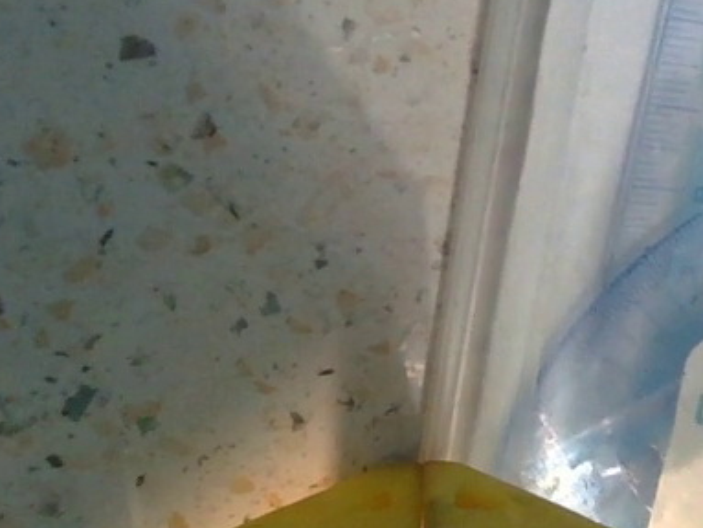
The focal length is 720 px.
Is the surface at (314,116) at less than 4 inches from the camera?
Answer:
Yes.
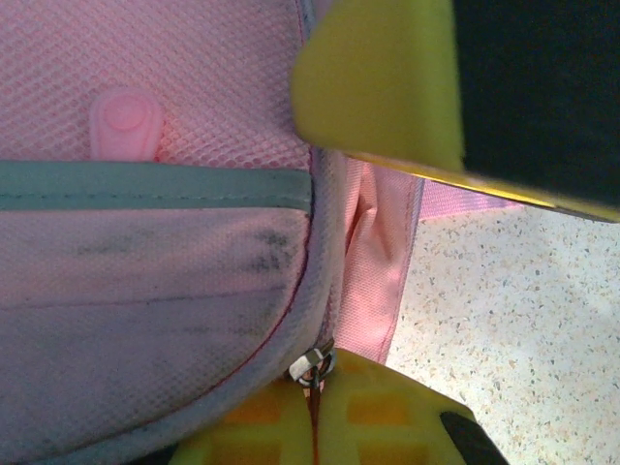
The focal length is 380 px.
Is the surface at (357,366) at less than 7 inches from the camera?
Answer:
Yes.
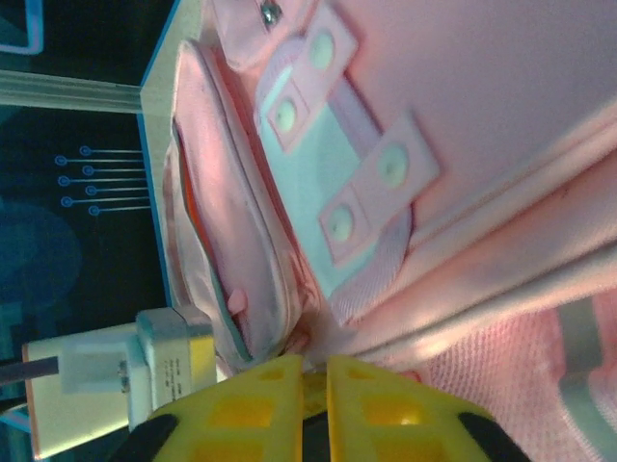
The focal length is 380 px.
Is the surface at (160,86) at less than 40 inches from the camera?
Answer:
Yes.
